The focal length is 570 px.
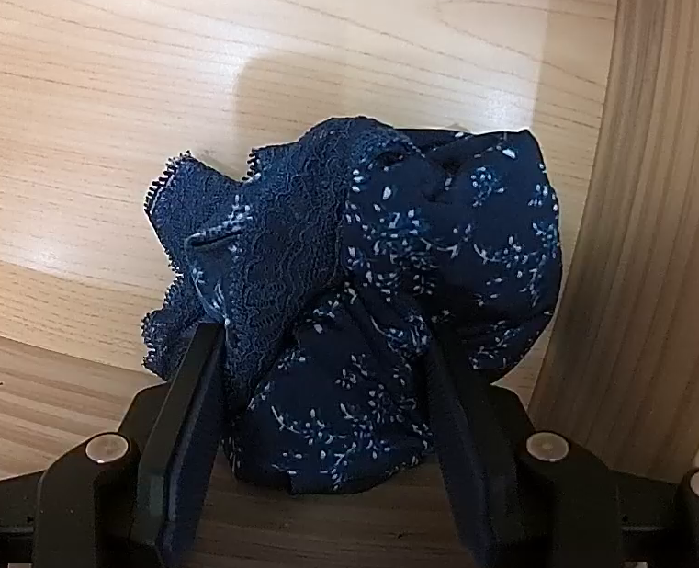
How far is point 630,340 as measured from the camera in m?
0.107

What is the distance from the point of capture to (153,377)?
14.1 cm

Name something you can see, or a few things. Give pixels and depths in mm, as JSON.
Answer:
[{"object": "navy underwear", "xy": [374, 290], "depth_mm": 97}]

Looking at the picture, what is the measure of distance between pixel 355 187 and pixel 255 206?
0.058 ft

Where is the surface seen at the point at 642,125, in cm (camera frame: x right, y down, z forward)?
(6.4, -3.2, 10.8)

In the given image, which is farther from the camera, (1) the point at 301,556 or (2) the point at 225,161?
(2) the point at 225,161

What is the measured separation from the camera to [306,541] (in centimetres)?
10.2

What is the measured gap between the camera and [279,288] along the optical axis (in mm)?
98

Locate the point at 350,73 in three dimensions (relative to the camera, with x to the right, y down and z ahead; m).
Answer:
(0.000, -0.046, 0.120)

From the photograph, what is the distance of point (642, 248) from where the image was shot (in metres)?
0.107

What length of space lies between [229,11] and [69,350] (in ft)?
0.317

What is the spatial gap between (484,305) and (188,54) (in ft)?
0.274

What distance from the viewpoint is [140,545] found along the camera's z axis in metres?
0.066

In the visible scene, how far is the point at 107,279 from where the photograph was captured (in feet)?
0.437

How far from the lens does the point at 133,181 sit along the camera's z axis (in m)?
0.125

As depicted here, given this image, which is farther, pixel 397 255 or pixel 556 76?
pixel 556 76
